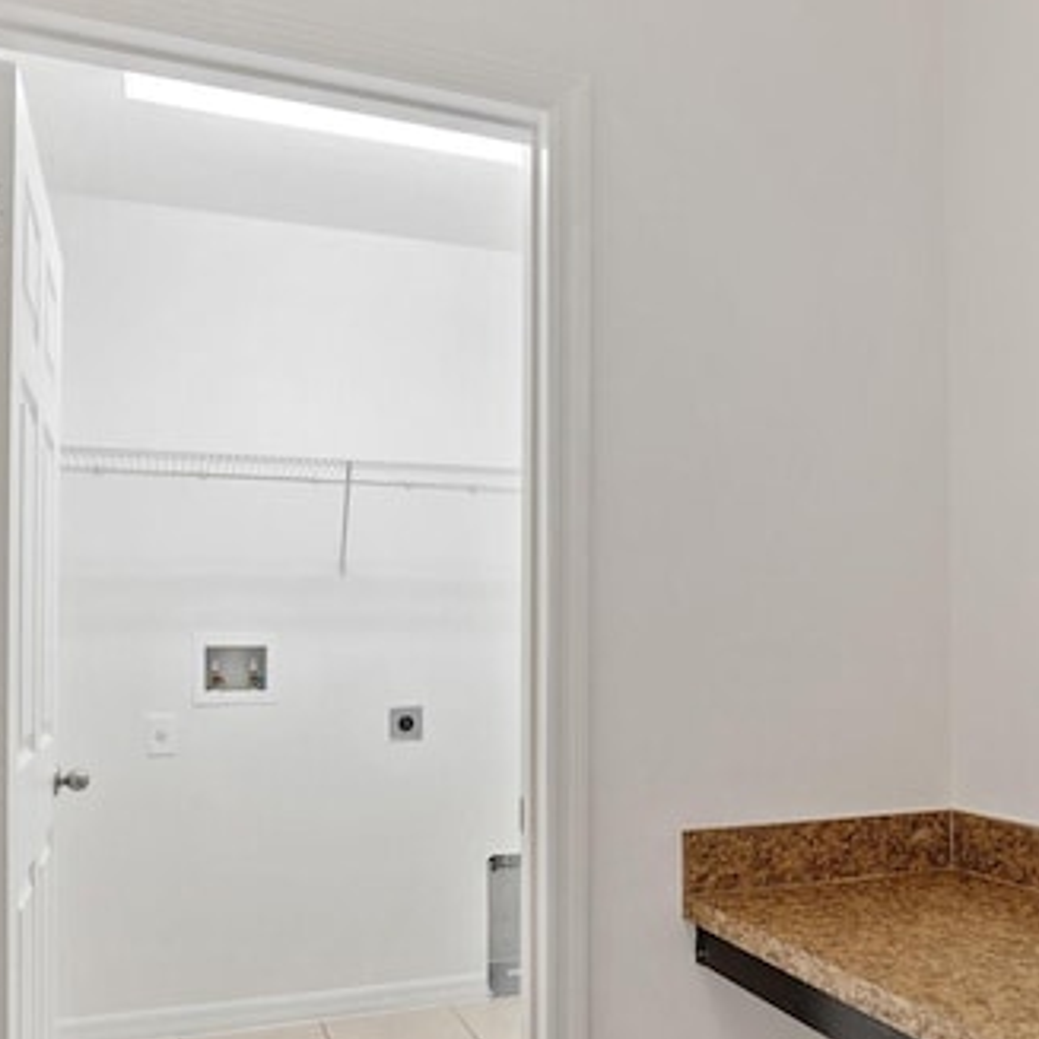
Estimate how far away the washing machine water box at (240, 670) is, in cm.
313.9
